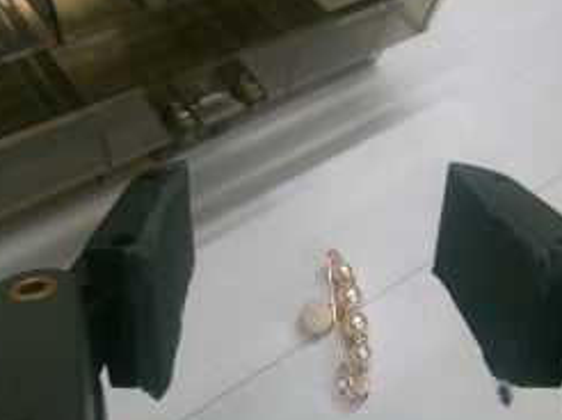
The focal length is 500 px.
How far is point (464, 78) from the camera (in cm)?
26.1
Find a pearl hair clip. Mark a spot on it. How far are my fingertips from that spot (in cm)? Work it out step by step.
Where the fingertips would meet: at (307, 227), depth ≈ 10.8 cm
Pearl hair clip: at (334, 313), depth ≈ 18.4 cm
Ahead = object depth − fingertip depth = 18.4 − 10.8 = 7.6 cm
Right of the fingertips ≈ 1.3 cm
Down from the fingertips ≈ 2.9 cm
Total distance = √(ahead² + right² + down²) = √(7.6² + 1.3² + 2.9²) = 8.2 cm
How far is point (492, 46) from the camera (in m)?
0.277
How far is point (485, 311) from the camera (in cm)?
9.7
